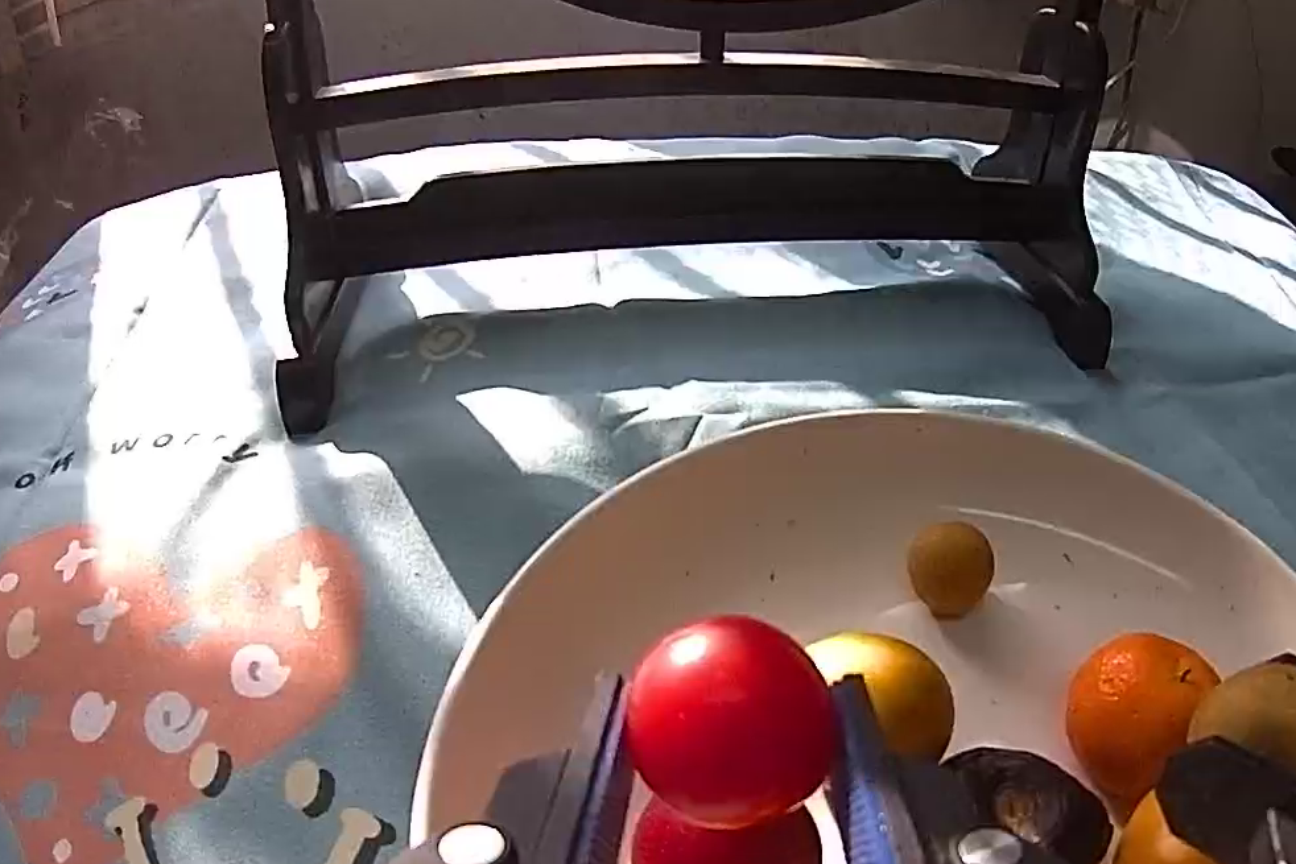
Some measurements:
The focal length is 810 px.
estimated width of the red tomato at column 730, row 726 (cm) ... 2.8
the white plate at column 789, row 524 → the red tomato at column 730, row 726 length (cm) ... 13.7
distance from camera to the white plate (cm) ... 23.7
the red tomato at column 730, row 726 camera distance (cm) ... 10.3
